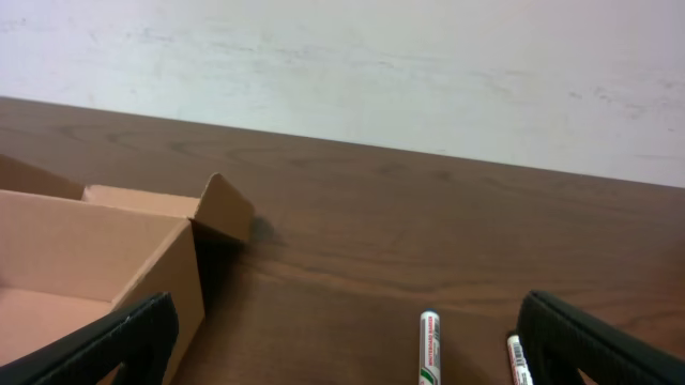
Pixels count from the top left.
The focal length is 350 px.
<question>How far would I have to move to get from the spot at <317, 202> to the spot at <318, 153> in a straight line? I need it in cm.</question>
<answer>14.7cm</answer>
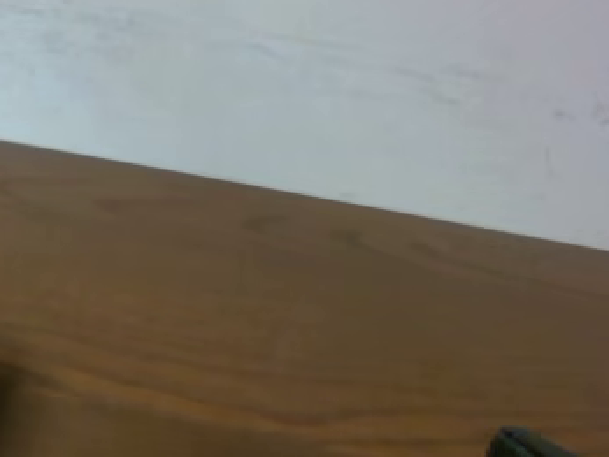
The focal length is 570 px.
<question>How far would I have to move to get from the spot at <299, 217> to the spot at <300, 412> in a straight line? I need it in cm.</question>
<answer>26.7cm</answer>
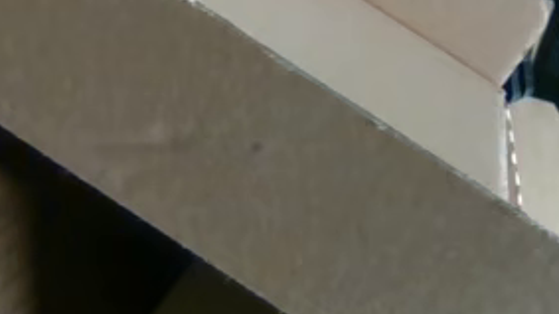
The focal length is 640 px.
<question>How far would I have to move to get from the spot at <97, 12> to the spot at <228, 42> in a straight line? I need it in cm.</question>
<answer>2.0cm</answer>
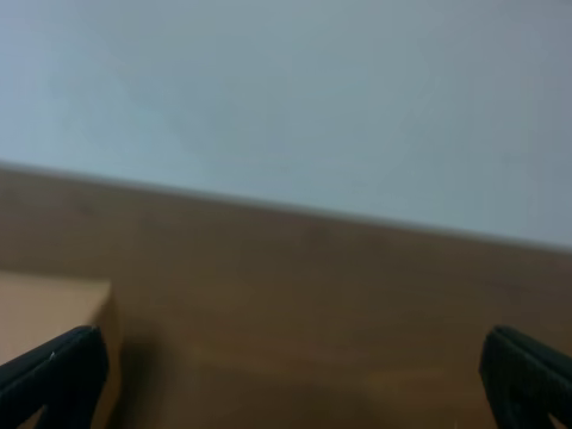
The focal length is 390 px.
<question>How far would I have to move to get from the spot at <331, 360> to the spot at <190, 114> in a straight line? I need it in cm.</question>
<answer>39.7cm</answer>
